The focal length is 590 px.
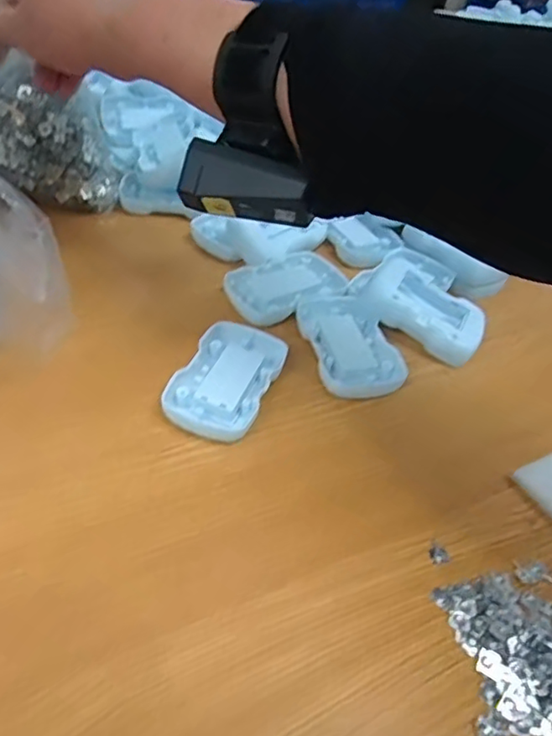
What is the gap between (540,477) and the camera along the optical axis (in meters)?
0.342

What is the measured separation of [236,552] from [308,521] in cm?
4.3

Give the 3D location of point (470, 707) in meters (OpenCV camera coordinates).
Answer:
(0.081, 0.143, 0.252)

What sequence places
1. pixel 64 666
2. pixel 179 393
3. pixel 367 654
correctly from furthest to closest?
pixel 179 393
pixel 367 654
pixel 64 666

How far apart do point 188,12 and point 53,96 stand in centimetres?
19.9

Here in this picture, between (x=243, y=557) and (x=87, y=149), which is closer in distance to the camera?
(x=243, y=557)

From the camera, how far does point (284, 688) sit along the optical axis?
245 mm

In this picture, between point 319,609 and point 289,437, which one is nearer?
point 319,609

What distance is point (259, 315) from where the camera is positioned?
41.3cm

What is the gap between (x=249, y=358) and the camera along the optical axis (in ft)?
1.220

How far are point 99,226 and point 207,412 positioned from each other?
0.243m

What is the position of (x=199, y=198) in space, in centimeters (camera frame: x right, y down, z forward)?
(-4.1, -8.9, 30.5)

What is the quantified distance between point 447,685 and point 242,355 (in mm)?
208

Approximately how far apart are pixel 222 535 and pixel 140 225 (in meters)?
0.303

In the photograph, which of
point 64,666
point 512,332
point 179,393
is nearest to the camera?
point 64,666

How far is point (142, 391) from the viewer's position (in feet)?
1.252

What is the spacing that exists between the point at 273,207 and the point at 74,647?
0.734ft

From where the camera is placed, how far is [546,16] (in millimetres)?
993

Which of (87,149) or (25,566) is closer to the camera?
(25,566)

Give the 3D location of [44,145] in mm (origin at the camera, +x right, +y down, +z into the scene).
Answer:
(-179, -172, 443)

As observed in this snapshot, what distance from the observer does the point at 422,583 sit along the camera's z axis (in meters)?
0.292

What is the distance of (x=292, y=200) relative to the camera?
292mm

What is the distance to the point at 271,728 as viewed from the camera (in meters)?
0.234
